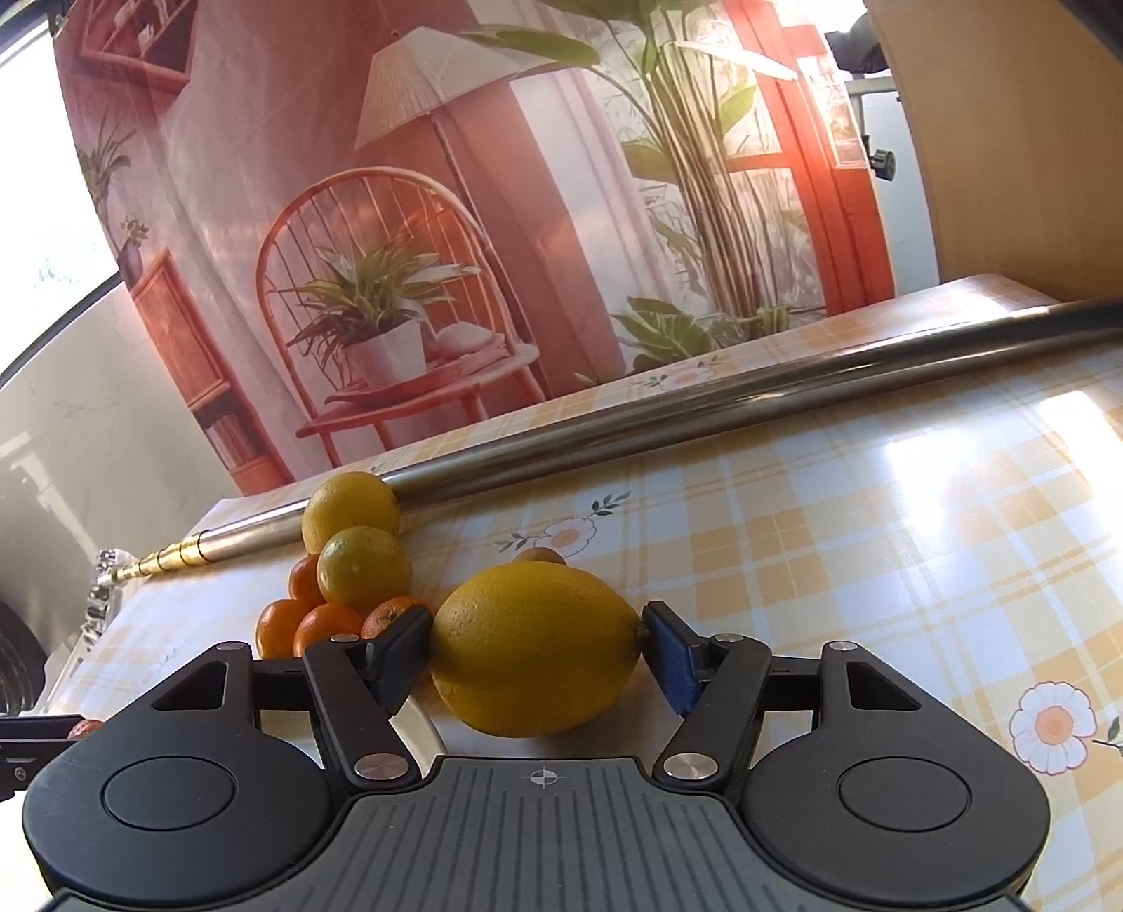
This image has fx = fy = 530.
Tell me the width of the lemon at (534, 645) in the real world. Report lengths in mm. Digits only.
50
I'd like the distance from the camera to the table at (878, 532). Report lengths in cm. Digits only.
16.7
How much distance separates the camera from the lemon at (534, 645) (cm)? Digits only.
11.5
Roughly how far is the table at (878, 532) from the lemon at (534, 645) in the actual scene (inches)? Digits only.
5.5
